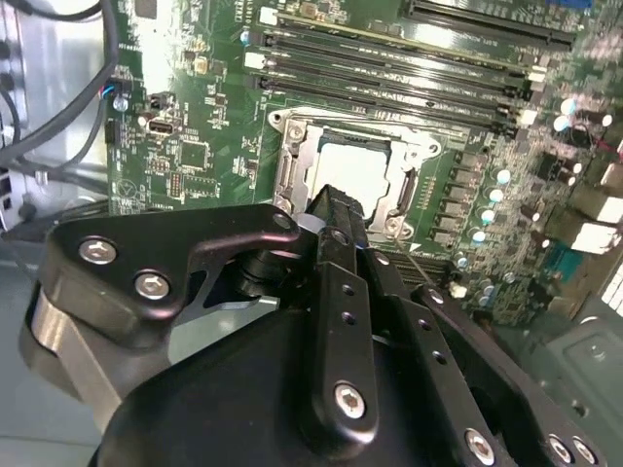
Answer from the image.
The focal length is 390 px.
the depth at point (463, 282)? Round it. 0.25 meters
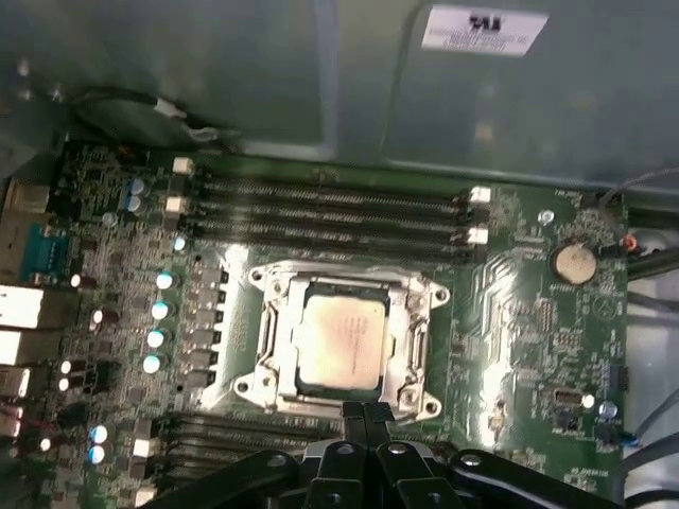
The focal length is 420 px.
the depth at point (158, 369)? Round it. 0.21 meters
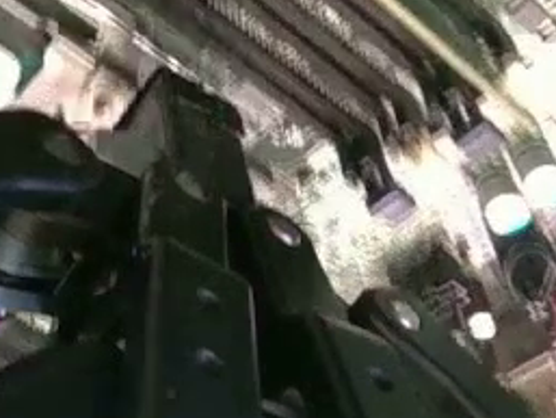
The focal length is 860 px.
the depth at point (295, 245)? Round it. 0.13 meters
